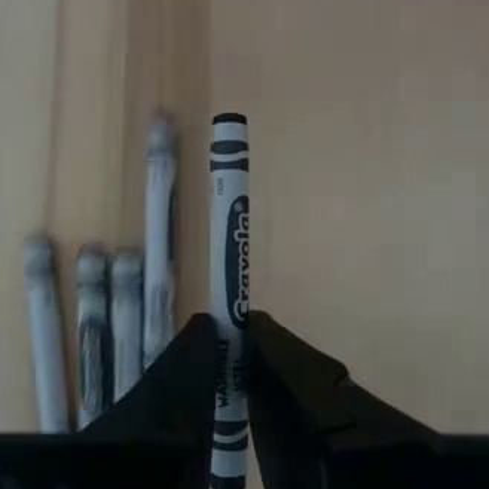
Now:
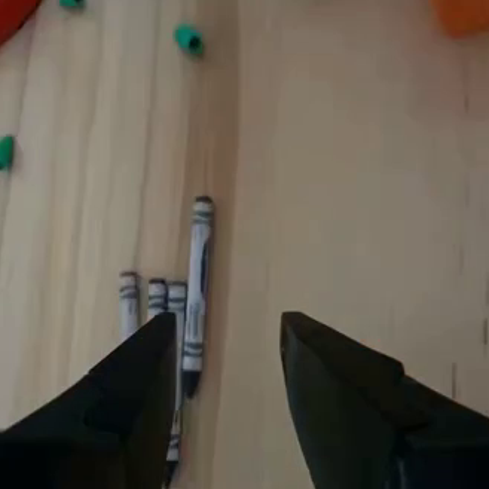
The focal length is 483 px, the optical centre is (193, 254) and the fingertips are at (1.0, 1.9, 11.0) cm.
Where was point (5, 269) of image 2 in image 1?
out of view
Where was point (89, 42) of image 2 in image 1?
out of view
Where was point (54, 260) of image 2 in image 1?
out of view
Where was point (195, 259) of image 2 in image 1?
[156, 215]
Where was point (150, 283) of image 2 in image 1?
[79, 255]
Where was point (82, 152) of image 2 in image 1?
out of view
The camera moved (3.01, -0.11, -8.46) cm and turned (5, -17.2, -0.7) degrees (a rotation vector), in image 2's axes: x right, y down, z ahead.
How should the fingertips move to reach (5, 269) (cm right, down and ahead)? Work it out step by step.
Match in image 1: out of view, so can't triangulate
Depth ≈ 27.8 cm
Right of the camera = (x - centre x) · depth / focal length = (5 - 193) · 27.8 / 483 = -10.8 cm
Down from the camera = (y - centre y) · depth / focal length = (269 - 254) · 27.8 / 483 = 0.9 cm
From the fingertips = (right, down, depth) - fingertips = (-10.8, 0.9, 27.8) - (1.0, 1.9, 11.0) = (-11.8, -1.0, 16.8) cm
Is that point where the fingertips would close? no
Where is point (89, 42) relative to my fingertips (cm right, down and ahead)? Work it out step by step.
Match in image 1: out of view, so can't triangulate
Depth ≈ 28.3 cm
Right of the camera = (x - centre x) · depth / focal length = (89 - 193) · 28.3 / 483 = -6.1 cm
Down from the camera = (y - centre y) · depth / focal length = (42 - 254) · 28.3 / 483 = -12.4 cm
From the fingertips = (right, down, depth) - fingertips = (-6.1, -12.4, 28.3) - (1.0, 1.9, 11.0) = (-7.1, -14.3, 17.3) cm
Is that point where the fingertips would close? no
